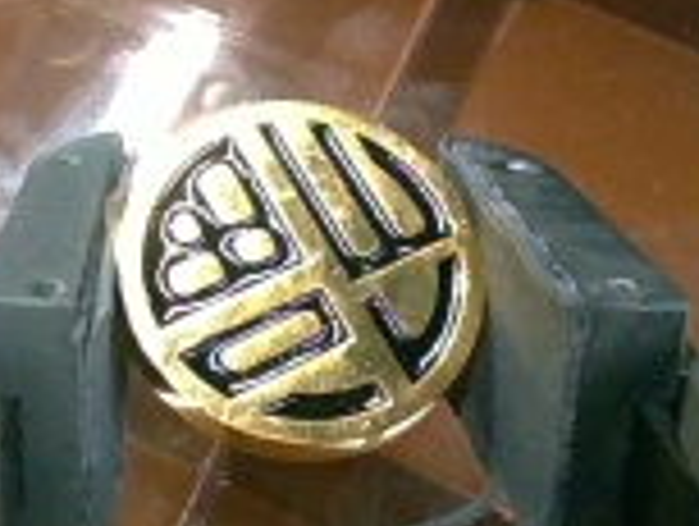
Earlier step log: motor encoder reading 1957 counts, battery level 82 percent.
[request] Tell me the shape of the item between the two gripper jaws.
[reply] It is round, like a disc.
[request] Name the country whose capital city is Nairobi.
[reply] Nairobi is the capital of Kenya.
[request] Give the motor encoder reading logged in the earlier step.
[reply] 1957 counts
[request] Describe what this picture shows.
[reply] A shiny metallic item with a black raised pattern sits between two dark gripper jaws above a glossy brown tiled surface.
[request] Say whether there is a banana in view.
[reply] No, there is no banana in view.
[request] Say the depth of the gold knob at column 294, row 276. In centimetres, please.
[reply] 8.9
